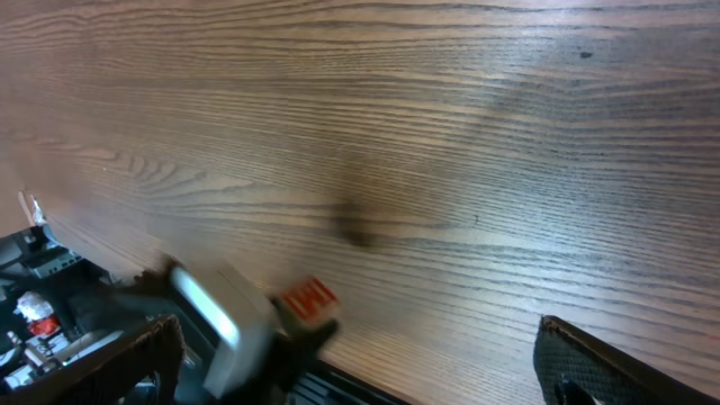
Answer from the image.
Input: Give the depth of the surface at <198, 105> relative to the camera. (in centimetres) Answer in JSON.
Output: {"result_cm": 32.8}
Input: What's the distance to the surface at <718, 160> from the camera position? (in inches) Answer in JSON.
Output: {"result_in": 6.0}
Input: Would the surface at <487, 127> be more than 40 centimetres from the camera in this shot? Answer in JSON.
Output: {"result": false}
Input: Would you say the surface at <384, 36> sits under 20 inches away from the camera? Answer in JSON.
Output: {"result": true}
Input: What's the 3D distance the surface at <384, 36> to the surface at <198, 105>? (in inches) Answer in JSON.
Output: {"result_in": 7.8}
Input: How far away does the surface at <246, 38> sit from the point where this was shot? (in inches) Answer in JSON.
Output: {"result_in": 10.4}
